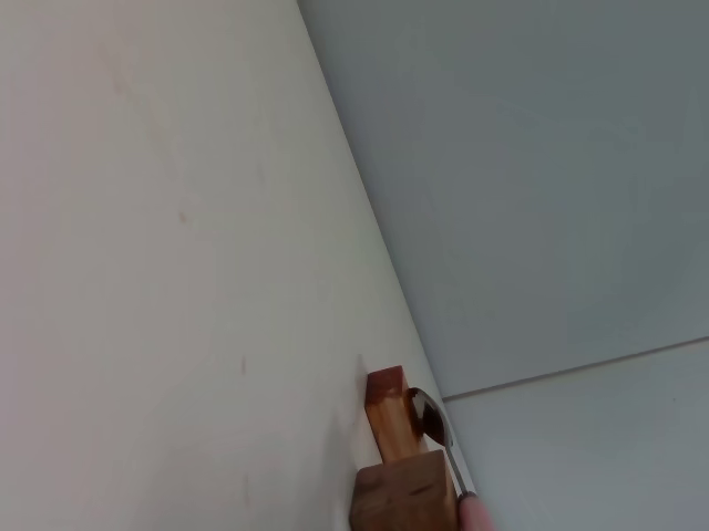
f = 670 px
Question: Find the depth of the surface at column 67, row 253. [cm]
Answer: Close to 9.3 cm.

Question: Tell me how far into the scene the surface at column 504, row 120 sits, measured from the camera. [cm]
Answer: 48.6 cm, roughly.

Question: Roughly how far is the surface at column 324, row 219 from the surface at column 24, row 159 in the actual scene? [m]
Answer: Around 0.211 m.

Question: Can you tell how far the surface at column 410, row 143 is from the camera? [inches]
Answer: It's about 19.6 in away.

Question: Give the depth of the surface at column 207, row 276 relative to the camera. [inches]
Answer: Around 5.5 in.

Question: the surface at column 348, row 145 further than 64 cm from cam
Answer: No.

